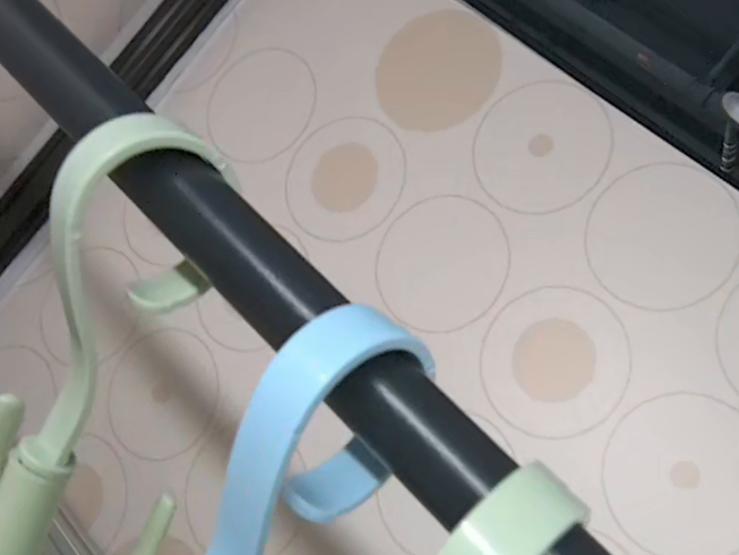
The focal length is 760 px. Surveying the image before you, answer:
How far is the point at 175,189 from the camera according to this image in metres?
0.170

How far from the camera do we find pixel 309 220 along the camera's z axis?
0.631 meters

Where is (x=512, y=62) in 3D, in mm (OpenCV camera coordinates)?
(112, -154, 621)

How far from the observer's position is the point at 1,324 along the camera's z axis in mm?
693

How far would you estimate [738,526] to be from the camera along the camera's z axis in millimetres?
466

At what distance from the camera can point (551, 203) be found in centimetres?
57.3

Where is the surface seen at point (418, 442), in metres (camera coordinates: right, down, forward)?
(0.009, 0.030, 0.142)

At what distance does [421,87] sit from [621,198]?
0.185m

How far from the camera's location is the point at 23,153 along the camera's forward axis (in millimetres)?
696

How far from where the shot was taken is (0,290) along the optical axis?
70.4 centimetres

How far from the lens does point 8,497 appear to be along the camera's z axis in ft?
0.593

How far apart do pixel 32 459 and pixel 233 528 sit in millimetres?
61

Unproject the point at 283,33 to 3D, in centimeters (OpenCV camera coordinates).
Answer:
(-7.7, -19.7, 70.0)

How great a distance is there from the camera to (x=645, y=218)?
21.60 inches
